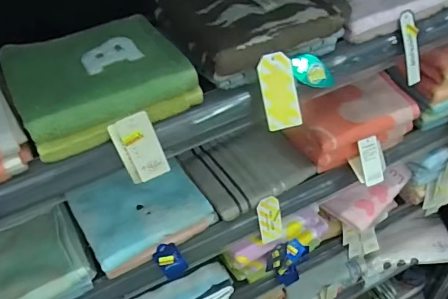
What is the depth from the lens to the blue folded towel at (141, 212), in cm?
65.6
